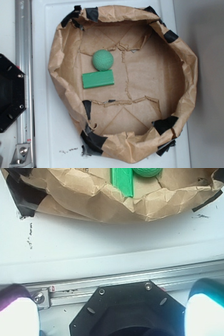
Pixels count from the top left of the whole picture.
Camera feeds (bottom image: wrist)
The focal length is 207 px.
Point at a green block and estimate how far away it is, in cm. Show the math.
Pixel: (121, 172)
Edge pixels: (110, 175), (132, 174)
Span in pixels = √((132 - 110)² + (175 - 174)²) = 22 px
Physical span ≈ 3.1 cm
Depth = focal length · physical span / span in pixels = 207 · 3.1 / 22 = 29.2 cm
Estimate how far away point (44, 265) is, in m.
0.292
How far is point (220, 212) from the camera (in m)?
0.290
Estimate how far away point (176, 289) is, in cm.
28.7
